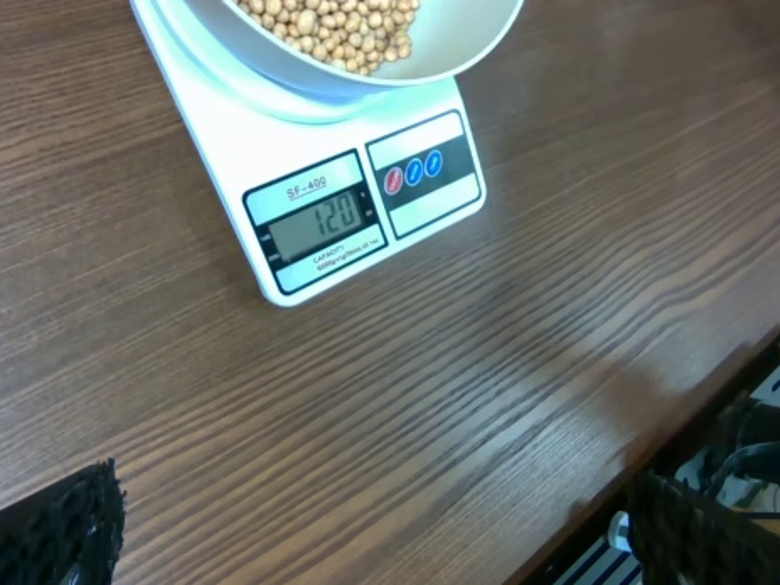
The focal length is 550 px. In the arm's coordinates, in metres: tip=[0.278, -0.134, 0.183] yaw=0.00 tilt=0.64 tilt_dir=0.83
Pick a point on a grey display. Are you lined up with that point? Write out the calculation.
Grey display: pixel (329, 220)
Going straight down, the gripper lands at: (208, 372)
Gap right in the picture ≈ 0.057 m
Gap up in the picture ≈ 0.077 m
Picture right, in the arm's axes = (cos(yaw), sin(yaw)) = (cos(0.00), sin(0.00)) = (1.000, 0.000)
Picture up, in the arm's axes = (-sin(yaw), cos(yaw)) = (0.000, 1.000)
Move = gap right × picture right + gap up × picture up = 0.057 × (1.000, 0.000) + 0.077 × (0.000, 1.000) = (0.057, 0.077) m
New position = tip + move = (0.278, -0.134) + (0.057, 0.077) = (0.335, -0.057) m
Length of the move = √(0.057² + 0.077²) = 0.096 m
Lined up (within 0.02 m)? 0.096 ≥ 0.02, so no
